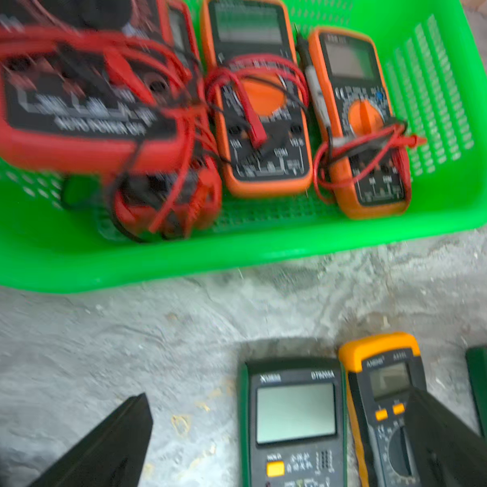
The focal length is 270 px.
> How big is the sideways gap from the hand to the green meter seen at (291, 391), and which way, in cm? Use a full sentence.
Lining my fingers up with the green meter seen at (291, 391) takes a sideways move of 1 cm to the right.
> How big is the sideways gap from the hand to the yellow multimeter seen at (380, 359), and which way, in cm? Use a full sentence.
Lining my fingers up with the yellow multimeter seen at (380, 359) takes a sideways move of 9 cm to the right.
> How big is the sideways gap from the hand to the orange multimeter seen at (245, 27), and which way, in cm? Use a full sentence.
Lining my fingers up with the orange multimeter seen at (245, 27) takes a sideways move of 3 cm to the left.
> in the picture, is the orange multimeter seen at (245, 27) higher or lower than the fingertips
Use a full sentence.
The orange multimeter seen at (245, 27) is higher in the picture.
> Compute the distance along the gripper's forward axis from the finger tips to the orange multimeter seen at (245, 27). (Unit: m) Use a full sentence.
In the pointing direction, the distance still to close between the jaws and the orange multimeter seen at (245, 27) is 0.21 m.
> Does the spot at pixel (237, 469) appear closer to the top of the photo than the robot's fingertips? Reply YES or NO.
NO.
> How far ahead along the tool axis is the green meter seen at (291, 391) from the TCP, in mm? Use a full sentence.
In the gripper's forward direction, the gap from the tips to the green meter seen at (291, 391) measures 77 mm.
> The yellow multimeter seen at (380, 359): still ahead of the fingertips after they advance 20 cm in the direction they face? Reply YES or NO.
NO
